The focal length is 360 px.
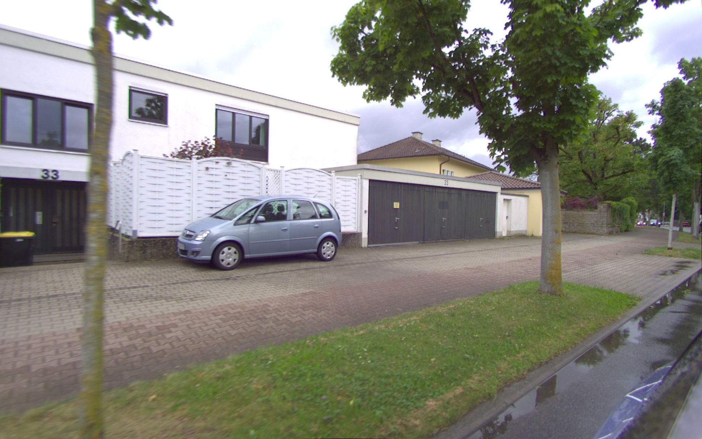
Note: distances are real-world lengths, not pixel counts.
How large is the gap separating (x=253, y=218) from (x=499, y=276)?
18.4 ft

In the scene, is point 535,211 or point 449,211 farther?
point 535,211

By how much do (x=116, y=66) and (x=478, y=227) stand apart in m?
17.4

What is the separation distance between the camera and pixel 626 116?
3052 cm

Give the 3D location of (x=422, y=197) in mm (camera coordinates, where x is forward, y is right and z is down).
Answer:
(14737, 3089, -682)

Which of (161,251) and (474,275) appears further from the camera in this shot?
(161,251)

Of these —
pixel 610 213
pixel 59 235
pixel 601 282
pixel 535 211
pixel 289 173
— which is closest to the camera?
pixel 601 282

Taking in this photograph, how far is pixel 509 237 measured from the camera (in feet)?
59.9

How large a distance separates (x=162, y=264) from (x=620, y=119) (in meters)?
33.9

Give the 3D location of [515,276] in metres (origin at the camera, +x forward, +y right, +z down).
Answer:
(8.07, 3.76, 1.31)

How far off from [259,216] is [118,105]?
7655mm

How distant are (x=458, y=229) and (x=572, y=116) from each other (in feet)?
37.3

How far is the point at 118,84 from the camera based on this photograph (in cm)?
202

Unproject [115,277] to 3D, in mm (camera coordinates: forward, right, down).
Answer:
(6534, -4150, 1067)

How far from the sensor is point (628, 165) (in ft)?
93.4

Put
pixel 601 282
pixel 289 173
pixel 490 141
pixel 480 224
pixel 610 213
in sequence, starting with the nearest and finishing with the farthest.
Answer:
pixel 490 141 < pixel 601 282 < pixel 289 173 < pixel 480 224 < pixel 610 213

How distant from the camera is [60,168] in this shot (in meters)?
11.0

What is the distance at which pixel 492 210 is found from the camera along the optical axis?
18456 mm

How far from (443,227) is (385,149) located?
21.7 meters

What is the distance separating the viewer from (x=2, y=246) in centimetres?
805

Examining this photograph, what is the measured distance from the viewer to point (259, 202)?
826 cm

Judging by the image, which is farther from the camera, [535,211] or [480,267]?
[535,211]

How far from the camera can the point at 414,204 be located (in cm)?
1442
